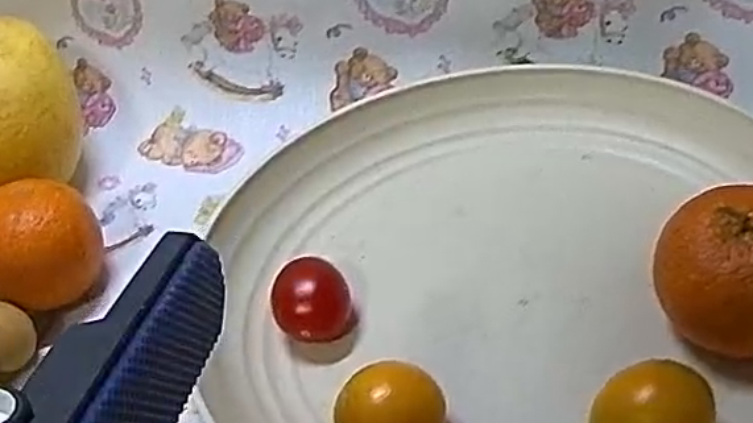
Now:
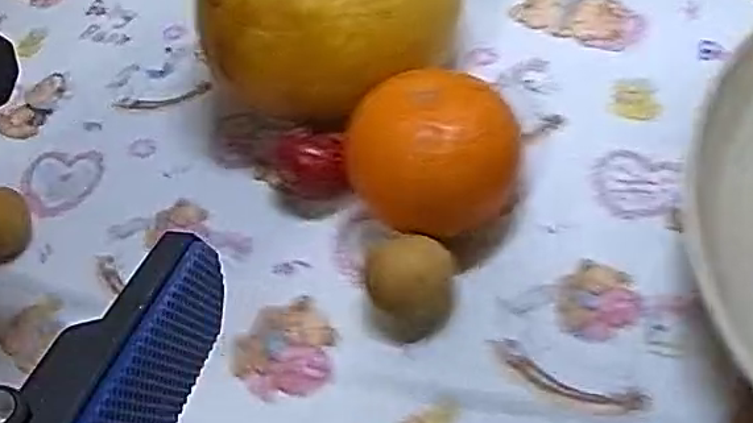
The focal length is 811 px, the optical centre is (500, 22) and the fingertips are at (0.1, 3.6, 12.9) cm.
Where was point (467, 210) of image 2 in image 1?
[49, 288]
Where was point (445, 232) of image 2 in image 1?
[31, 305]
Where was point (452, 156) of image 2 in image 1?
[31, 237]
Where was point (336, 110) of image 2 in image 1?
out of view
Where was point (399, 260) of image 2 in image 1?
out of view
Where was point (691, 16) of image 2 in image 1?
[280, 140]
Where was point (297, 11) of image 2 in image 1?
out of view
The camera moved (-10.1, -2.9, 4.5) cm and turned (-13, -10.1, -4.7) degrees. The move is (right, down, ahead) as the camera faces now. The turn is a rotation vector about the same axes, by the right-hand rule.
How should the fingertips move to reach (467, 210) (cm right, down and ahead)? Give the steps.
Same point in image 1: (49, 288)
Lens distortion: too large to triangulate
Depth by eye ~ 21.1 cm
Right of the camera = (x - centre x) * depth / focal length = (467 - 500) * 21.1 / 811 = -0.9 cm
Down from the camera = (y - centre y) * depth / focal length = (210 - 22) * 21.1 / 811 = 4.9 cm
Offset = (right, down, depth) - fingertips = (-0.9, 4.9, 21.1) - (0.1, 3.6, 12.9) = (-1.0, 1.3, 8.2) cm
Between the fingers? no
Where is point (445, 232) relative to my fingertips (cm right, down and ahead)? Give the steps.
Same point in image 1: (31, 305)
Lens distortion: too large to triangulate
Depth by eye ~ 21.4 cm
Right of the camera ~ -1.5 cm
Down from the camera ~ 5.7 cm
Offset = (right, down, depth) - fingertips = (-1.5, 5.7, 21.4) - (0.1, 3.6, 12.9) = (-1.6, 2.1, 8.5) cm
Between the fingers? no
